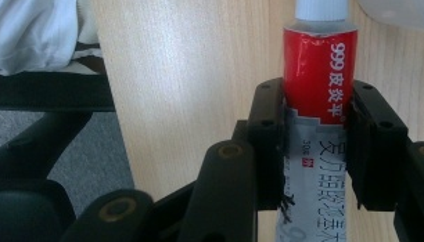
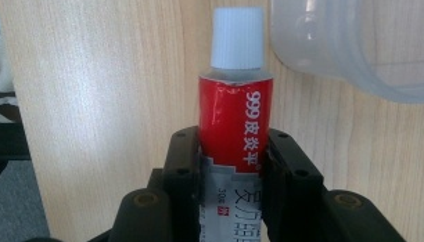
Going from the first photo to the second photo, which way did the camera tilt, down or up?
Up

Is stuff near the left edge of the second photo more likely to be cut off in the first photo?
No

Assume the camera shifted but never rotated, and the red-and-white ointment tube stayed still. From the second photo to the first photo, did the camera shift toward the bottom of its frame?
Yes

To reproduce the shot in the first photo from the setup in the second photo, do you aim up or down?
Down

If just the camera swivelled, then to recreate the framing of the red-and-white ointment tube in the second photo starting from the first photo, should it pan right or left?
Right

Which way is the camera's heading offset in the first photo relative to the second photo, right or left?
Left

